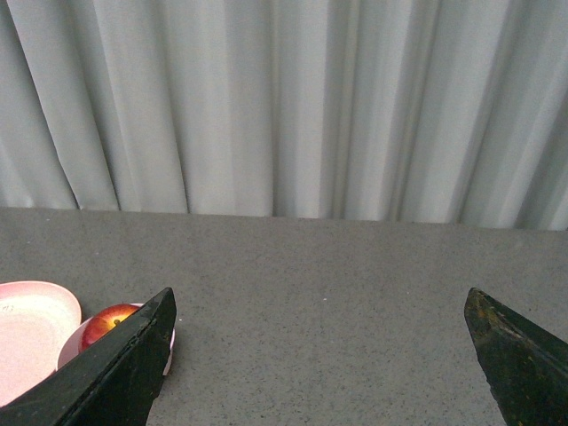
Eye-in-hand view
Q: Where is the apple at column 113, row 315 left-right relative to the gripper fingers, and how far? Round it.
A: 20 centimeters left
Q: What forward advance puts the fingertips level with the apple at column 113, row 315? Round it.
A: 20 centimeters
